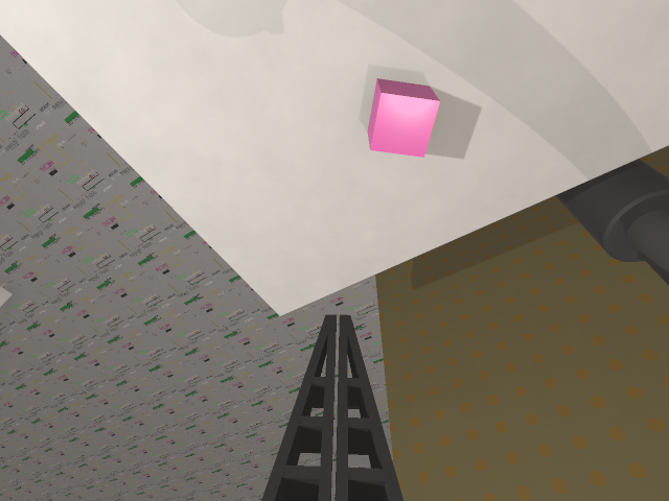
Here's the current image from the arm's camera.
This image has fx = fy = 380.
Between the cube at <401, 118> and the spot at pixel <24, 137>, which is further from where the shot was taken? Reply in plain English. I think the spot at pixel <24, 137>.
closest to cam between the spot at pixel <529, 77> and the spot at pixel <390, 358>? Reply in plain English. The spot at pixel <529, 77>, I think.
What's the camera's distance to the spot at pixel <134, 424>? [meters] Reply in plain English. The spot at pixel <134, 424> sits about 2.260 m away.
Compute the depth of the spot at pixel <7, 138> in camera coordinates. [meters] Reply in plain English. The spot at pixel <7, 138> sits about 1.220 m away.
